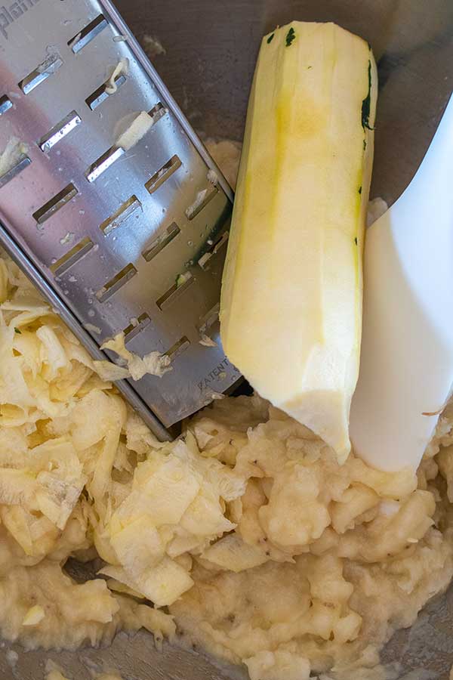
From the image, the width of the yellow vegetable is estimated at 48 mm.
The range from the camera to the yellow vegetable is 417 mm.
